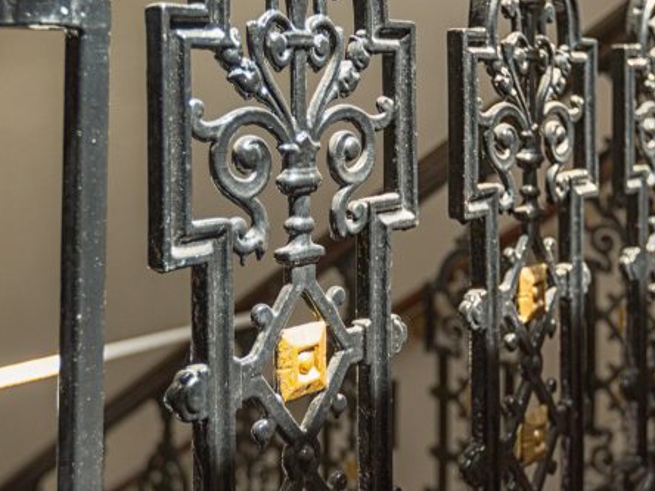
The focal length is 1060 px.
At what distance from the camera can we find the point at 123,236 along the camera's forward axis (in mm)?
3242

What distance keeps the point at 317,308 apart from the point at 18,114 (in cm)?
295

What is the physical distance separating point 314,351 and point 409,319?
1729mm

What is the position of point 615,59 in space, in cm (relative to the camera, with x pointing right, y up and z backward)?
(36, 23, -134)

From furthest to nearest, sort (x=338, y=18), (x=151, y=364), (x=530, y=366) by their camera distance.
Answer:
1. (x=151, y=364)
2. (x=338, y=18)
3. (x=530, y=366)

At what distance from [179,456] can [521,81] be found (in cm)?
200

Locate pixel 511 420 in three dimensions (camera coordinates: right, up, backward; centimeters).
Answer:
(20, -19, -117)

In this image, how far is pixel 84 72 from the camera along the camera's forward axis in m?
0.73

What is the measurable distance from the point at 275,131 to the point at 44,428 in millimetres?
3028

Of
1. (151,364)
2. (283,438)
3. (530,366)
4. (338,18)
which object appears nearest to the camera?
(283,438)

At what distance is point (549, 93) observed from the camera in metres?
1.17

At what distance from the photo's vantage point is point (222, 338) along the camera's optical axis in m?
0.81

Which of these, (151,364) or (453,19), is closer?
(453,19)

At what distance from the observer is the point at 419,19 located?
258 centimetres

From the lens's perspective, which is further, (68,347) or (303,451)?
(303,451)

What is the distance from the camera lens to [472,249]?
1.08 meters

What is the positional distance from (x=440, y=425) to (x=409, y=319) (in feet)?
0.97

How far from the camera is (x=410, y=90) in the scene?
97 centimetres

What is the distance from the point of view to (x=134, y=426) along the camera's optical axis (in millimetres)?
3810

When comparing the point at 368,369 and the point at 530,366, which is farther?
the point at 530,366

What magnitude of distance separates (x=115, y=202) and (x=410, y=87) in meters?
2.33

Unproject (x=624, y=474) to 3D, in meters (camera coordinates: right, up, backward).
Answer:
(0.41, -0.31, -1.45)

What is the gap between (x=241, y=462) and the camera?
110 inches
